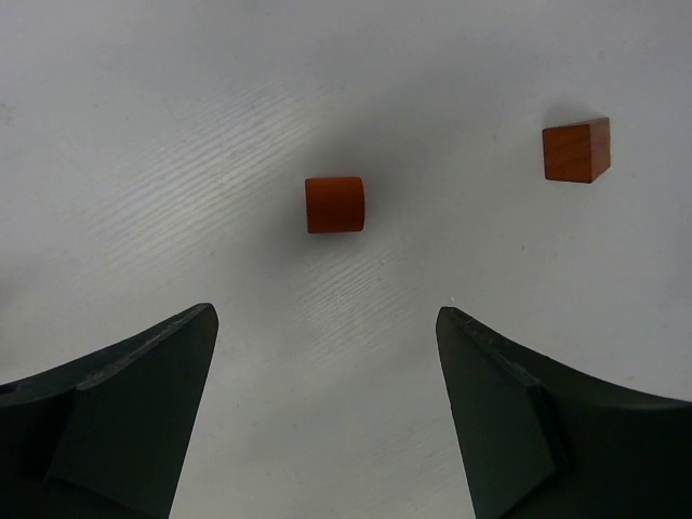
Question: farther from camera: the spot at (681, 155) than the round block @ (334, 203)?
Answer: yes

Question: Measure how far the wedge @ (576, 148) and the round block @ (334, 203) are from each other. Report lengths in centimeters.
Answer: 13.0 centimeters

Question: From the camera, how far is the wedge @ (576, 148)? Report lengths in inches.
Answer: 8.6 inches

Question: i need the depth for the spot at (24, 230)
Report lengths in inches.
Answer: 8.9 inches

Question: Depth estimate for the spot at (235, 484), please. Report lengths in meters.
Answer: 0.279 meters

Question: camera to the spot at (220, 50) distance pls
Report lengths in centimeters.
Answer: 21.6 centimeters

